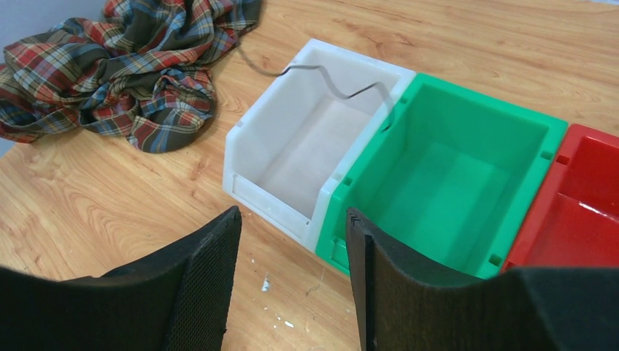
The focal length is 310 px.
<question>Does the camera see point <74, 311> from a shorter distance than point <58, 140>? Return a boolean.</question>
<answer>True</answer>
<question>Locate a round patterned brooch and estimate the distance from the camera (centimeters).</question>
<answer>I can't find the round patterned brooch in this picture.</answer>
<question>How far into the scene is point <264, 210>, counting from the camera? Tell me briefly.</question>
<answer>About 29.9 cm.</answer>
